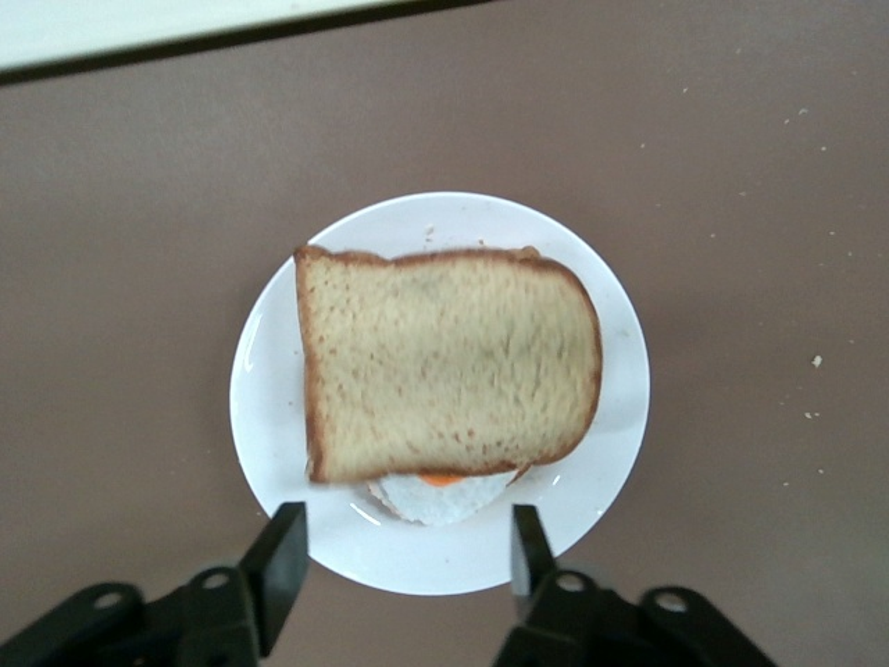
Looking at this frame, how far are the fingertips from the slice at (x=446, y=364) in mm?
100 millimeters
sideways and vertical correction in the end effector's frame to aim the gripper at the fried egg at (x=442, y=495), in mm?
9 millimeters to the right and 44 millimeters down
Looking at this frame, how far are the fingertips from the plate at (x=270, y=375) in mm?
145 millimeters
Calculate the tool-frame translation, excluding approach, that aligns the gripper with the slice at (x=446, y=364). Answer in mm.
11 millimeters to the right and 36 millimeters up
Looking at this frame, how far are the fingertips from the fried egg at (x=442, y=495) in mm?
137 millimeters
